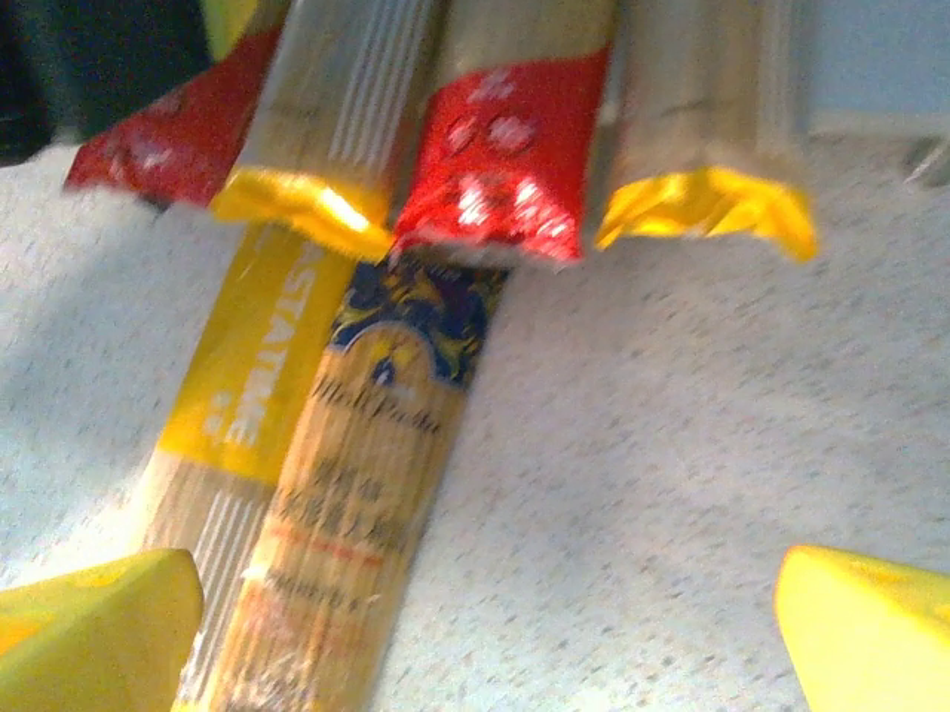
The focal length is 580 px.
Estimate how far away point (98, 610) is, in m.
0.071
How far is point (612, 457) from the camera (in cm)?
28.7
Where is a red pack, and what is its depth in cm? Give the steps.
Location: (509, 129)
Edge pixels: (421, 140), (586, 162)
Size in pixels = sqrt((586 - 421)^2 + (162 - 140)^2) = 166 px
Actual size ≈ 7.2 cm
Distance = focal length * actual size / size in pixels = 580 * 7.2 / 166 = 25.2 cm
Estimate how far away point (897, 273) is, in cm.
28.6
